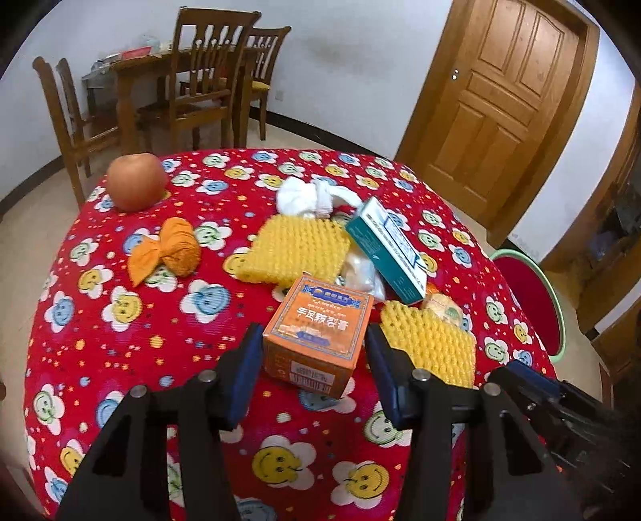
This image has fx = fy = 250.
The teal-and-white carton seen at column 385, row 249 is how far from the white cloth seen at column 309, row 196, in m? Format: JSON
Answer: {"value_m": 0.095}
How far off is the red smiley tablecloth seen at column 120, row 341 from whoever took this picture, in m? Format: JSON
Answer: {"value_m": 0.130}
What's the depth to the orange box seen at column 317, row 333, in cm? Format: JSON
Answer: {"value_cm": 11.0}
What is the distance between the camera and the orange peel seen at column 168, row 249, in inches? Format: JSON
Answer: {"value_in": 6.6}
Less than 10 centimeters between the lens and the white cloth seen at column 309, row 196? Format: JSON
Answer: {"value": false}
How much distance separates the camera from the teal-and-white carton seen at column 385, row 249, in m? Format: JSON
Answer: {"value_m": 0.183}
